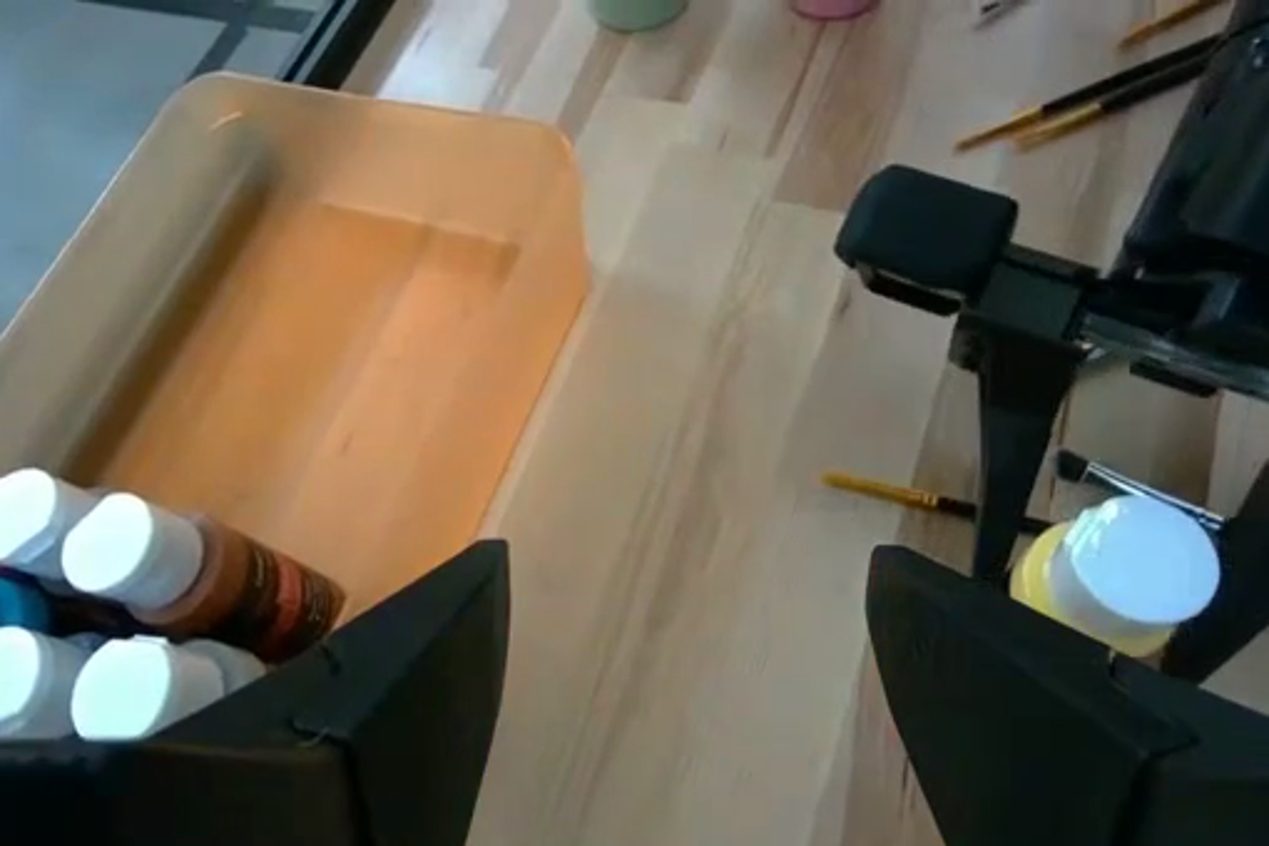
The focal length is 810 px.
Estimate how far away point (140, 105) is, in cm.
182.1
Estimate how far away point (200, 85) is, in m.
0.333
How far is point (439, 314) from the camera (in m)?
0.345
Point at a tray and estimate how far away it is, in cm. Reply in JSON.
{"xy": [272, 359], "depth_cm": 35.2}
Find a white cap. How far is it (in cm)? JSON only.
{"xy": [133, 548], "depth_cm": 20.7}
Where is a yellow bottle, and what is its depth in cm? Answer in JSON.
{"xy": [1118, 573], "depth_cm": 16.1}
